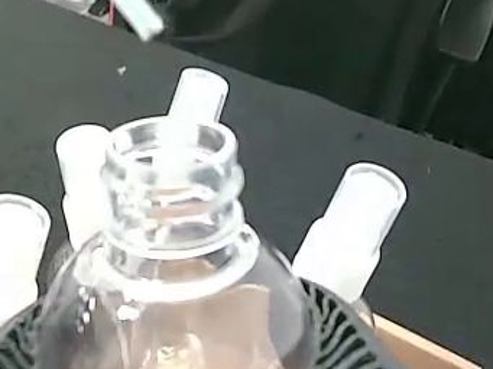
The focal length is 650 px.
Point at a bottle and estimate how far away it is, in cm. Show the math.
Pixel: (185, 356)
Opposite edges: (74, 327), (310, 327)
Apparent span = 310 − 74 = 236 px
Physical span ≈ 3.9 cm
Depth = focal length × physical span / apparent span = 650 × 3.9 / 236 = 10.7 cm
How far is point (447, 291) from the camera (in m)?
0.333
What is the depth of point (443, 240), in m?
0.359
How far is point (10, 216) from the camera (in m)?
0.155
